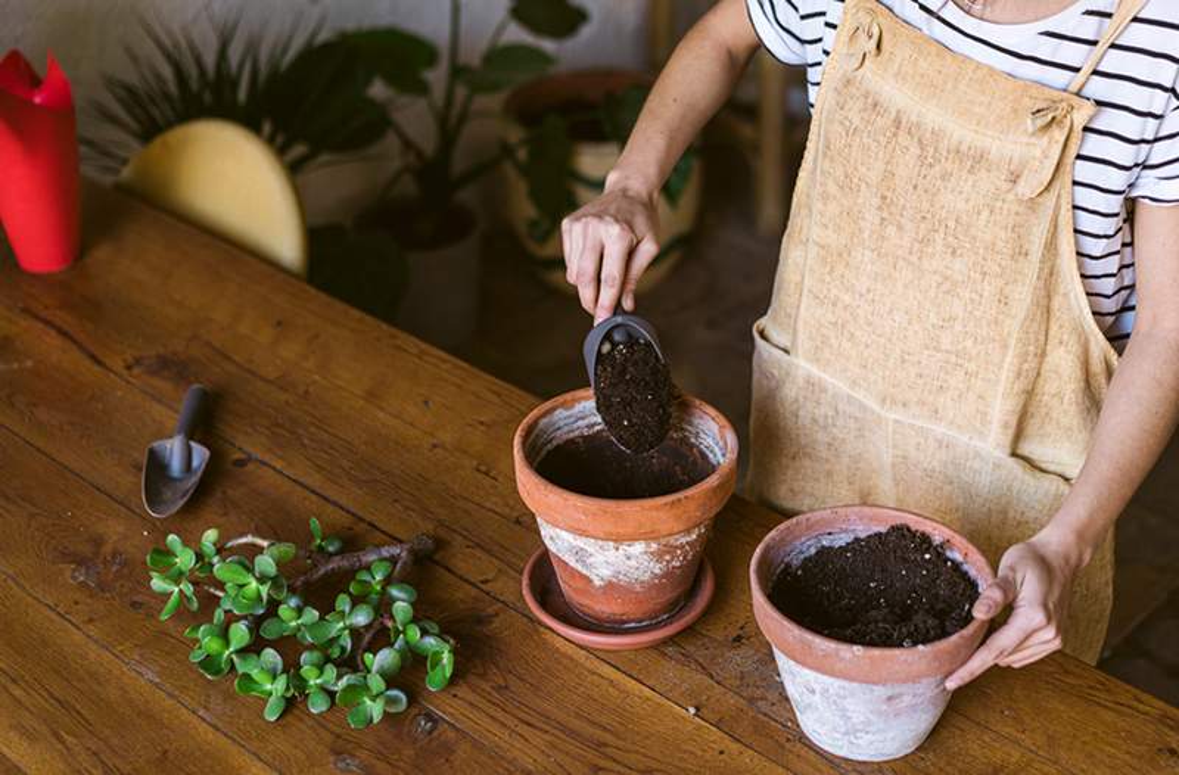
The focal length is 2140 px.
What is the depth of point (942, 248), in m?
1.817
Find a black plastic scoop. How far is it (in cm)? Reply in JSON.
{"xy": [630, 382], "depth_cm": 170.6}
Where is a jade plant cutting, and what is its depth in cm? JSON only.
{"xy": [304, 623], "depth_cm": 166.7}
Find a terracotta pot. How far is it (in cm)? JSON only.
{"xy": [861, 674], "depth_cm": 151.6}
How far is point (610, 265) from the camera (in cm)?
180.1
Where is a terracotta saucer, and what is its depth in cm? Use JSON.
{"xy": [602, 634], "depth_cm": 169.5}
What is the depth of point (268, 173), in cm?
238.2
